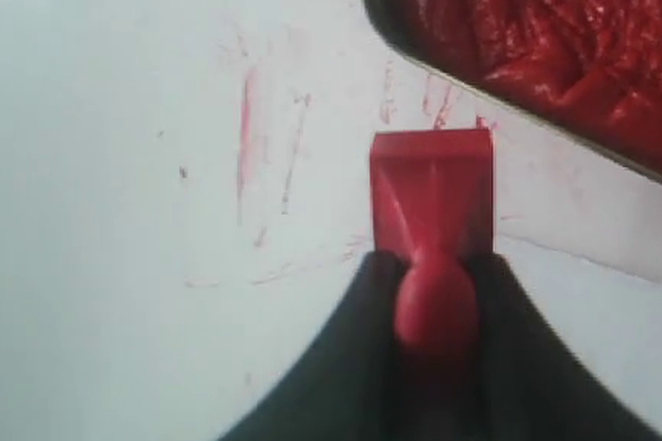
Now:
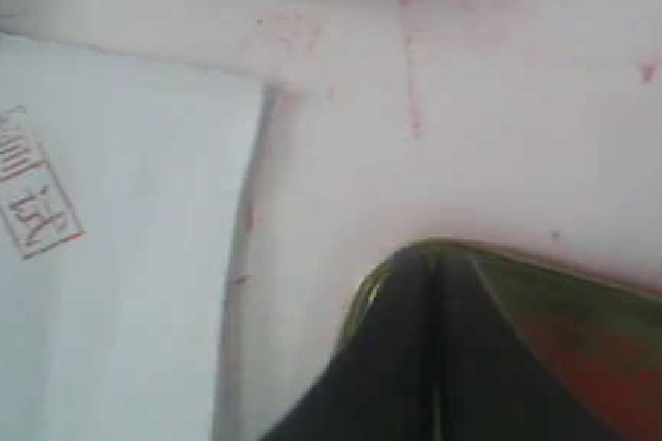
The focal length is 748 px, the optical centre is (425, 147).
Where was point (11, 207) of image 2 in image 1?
hidden
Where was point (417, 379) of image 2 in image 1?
on the gripper
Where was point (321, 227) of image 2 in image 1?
out of view
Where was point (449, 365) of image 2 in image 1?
on the gripper
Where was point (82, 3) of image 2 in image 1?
[575, 217]
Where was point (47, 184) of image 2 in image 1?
hidden
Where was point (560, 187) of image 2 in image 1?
out of view
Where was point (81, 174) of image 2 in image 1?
hidden
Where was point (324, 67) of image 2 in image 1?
out of view
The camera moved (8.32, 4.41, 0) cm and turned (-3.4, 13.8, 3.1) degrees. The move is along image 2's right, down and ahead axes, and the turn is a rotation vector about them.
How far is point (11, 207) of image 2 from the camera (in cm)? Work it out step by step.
Same point in image 1: hidden, so can't triangulate
Depth ≈ 21.2 cm
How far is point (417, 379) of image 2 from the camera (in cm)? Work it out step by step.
Same point in image 1: it moves with the camera, so can't triangulate
Depth ≈ 9.8 cm
